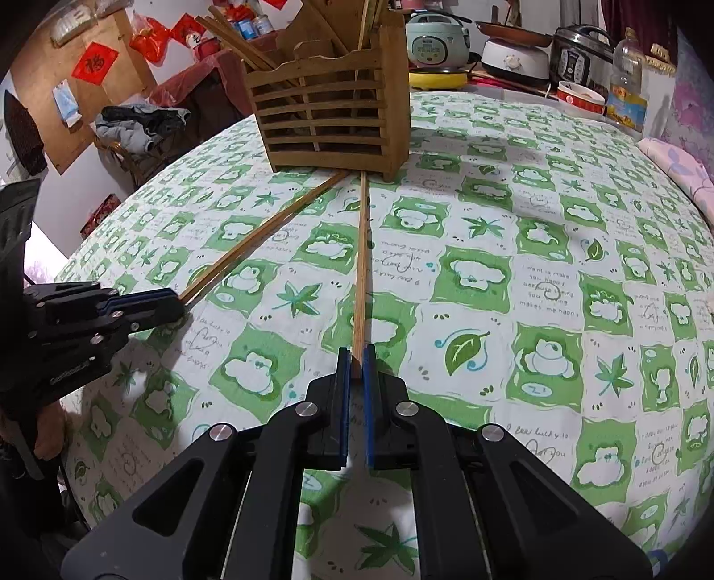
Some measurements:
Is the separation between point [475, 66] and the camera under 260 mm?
nope
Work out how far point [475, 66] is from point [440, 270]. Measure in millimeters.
934 mm or so.
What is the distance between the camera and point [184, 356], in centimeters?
Close to 14.1 cm.
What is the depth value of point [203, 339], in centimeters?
Approximately 14.8 cm.
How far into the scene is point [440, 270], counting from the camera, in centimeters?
The depth is 15.6 cm.
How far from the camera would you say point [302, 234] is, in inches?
Depth: 7.7 in.
